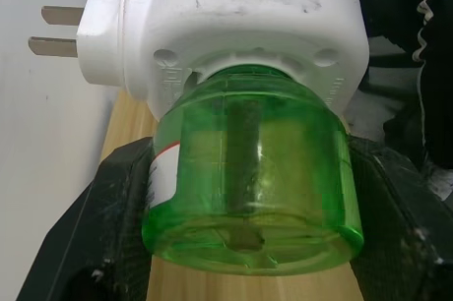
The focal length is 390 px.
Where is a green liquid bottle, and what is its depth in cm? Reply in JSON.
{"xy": [251, 185], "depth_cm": 6.2}
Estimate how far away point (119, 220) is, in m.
0.063
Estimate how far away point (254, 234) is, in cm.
6.5
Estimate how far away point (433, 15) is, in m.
0.870
